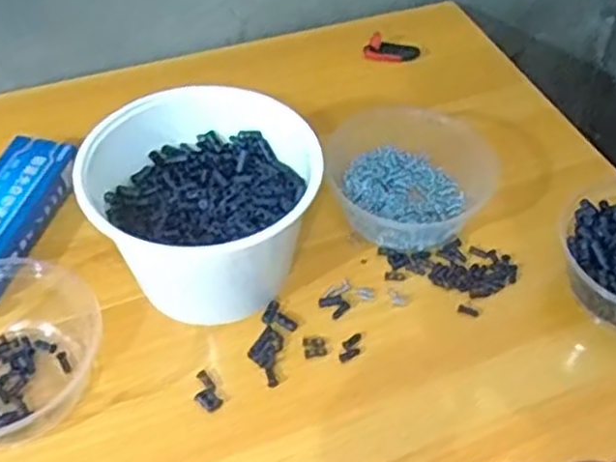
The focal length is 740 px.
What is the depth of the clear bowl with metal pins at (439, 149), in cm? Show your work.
Edge pixels: (325, 169), (499, 169)
True size parallel to the image plane ~ 14.9 cm
Apparent size = 499 - 325 = 174 px
Distance = focal length * true size / apparent size = 740 * 14.9 / 174 = 63.4 cm
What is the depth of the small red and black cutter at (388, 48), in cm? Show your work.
Edge pixels: (369, 40), (417, 58)
True size parallel to the image plane ~ 5.5 cm
Apparent size = sqrt((417 - 369)**2 + (58 - 40)**2) = 51 px
Distance = focal length * true size / apparent size = 740 * 5.5 / 51 = 79.8 cm
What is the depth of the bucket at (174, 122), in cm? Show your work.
Edge pixels: (71, 179), (322, 179)
True size parallel to the image plane ~ 19.0 cm
Apparent size = 322 - 71 = 251 px
Distance = focal length * true size / apparent size = 740 * 19.0 / 251 = 56.0 cm
